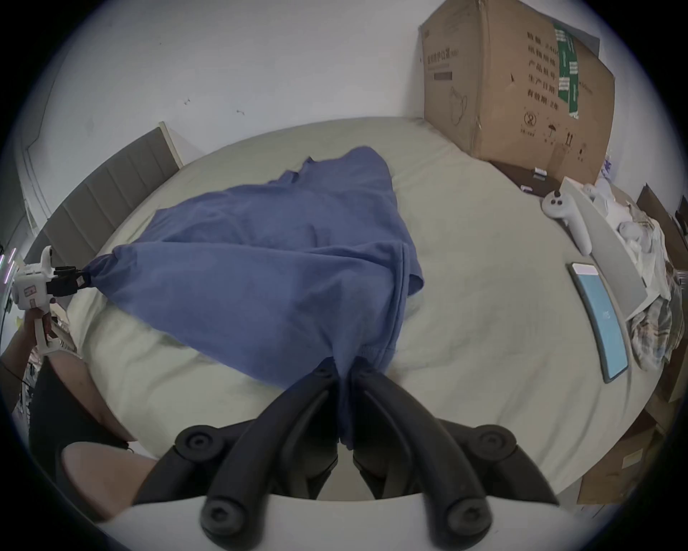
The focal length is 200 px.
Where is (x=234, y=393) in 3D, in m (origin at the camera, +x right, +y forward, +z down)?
(-0.093, 0.139, 0.101)

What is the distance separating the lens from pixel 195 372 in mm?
151

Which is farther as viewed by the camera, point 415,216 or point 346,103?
point 346,103

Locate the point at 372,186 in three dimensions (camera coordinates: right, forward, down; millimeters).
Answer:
(40, 264, -124)

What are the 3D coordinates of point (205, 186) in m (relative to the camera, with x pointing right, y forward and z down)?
(-0.383, 0.446, -0.247)

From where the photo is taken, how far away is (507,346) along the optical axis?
129 millimetres

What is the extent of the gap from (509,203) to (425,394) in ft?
1.04

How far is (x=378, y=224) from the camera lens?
0.22m

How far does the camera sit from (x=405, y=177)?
0.30m

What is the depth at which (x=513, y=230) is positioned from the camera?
0.21m

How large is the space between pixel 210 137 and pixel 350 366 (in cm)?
142.3

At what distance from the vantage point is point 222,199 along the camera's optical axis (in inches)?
12.10

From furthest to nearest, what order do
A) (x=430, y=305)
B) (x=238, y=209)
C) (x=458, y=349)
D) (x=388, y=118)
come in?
1. (x=388, y=118)
2. (x=238, y=209)
3. (x=430, y=305)
4. (x=458, y=349)

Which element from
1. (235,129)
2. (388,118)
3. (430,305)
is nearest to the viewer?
(430,305)

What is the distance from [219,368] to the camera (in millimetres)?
154

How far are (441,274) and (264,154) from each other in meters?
0.60

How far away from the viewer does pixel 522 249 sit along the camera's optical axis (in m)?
0.19

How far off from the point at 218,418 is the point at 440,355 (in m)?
0.19

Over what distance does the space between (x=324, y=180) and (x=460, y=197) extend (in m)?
0.21

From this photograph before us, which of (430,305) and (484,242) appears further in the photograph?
(484,242)

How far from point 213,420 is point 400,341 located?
0.18m

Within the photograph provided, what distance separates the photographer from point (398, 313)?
0.14 m

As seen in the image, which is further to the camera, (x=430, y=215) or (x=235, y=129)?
(x=235, y=129)
